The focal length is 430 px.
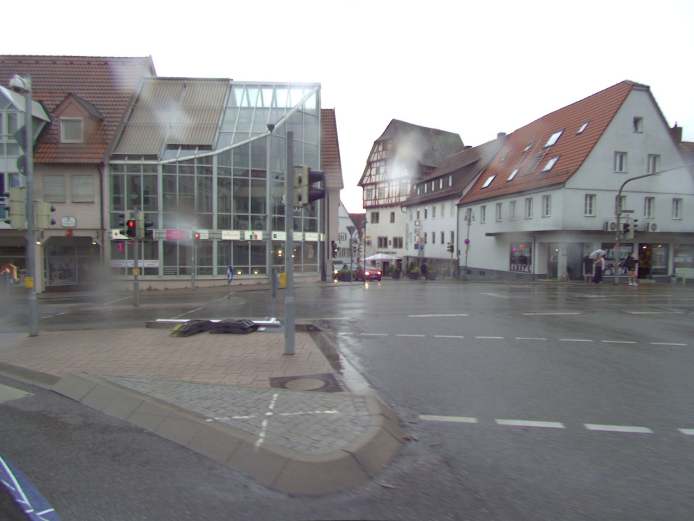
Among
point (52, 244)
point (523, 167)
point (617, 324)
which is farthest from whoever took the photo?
point (523, 167)

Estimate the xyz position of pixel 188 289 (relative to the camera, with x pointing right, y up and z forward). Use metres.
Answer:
(-8.09, -1.45, 22.29)

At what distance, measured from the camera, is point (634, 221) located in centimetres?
2335

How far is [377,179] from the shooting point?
2489 inches

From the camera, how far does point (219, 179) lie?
22.3 meters

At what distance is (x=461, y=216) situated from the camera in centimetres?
3737

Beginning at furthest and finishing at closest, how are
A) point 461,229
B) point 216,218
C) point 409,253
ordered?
point 409,253 → point 461,229 → point 216,218

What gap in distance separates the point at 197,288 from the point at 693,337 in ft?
66.5

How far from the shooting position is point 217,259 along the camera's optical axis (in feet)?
73.5

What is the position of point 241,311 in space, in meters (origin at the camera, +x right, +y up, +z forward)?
(-3.04, -1.42, 12.56)

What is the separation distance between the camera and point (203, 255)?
73.0ft

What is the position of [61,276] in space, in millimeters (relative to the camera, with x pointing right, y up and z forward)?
(-15856, -862, 24342)

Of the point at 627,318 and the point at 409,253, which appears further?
the point at 409,253

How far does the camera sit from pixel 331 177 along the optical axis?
30.0 m

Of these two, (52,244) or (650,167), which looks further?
(650,167)

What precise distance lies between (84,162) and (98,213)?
8.19ft

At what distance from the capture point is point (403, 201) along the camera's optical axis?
5868 centimetres

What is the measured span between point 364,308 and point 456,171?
30750 mm

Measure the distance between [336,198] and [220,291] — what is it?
36.0 ft

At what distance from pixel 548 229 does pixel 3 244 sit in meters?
31.3

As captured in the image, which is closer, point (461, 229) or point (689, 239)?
point (689, 239)

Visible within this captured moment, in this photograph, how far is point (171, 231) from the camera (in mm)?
21955

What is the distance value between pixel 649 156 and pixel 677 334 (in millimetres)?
24569
